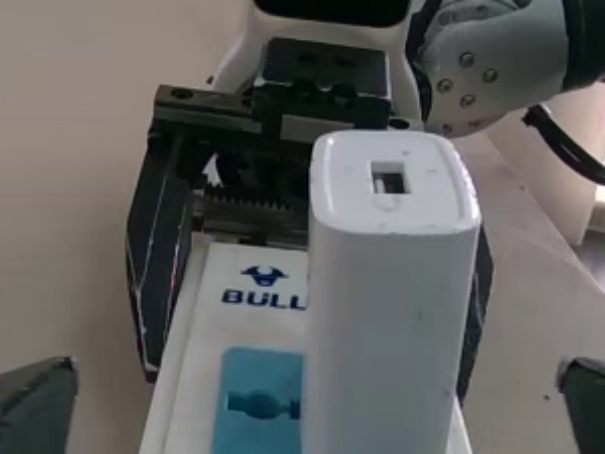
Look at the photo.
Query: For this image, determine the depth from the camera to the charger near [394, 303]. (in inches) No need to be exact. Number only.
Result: 5
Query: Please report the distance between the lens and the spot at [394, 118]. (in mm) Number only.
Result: 238
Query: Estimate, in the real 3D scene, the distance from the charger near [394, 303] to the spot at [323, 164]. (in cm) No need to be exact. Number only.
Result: 3
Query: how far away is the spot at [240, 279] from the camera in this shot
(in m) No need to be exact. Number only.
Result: 0.19
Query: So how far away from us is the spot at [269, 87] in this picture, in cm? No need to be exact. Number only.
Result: 22
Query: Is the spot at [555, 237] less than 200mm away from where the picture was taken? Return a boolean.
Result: False
